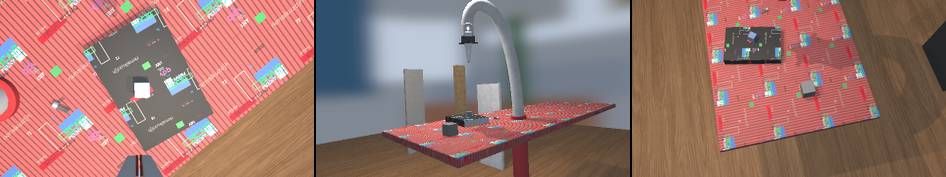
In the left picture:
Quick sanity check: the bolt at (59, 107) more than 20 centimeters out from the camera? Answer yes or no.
Yes.

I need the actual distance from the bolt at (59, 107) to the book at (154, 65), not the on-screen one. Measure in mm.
206 millimeters.

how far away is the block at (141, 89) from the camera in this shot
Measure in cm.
41.0 centimeters.

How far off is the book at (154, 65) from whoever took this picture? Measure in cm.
43.3 centimeters.

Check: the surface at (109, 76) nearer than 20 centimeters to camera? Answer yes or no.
No.

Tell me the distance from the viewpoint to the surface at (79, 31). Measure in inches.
17.4 inches.

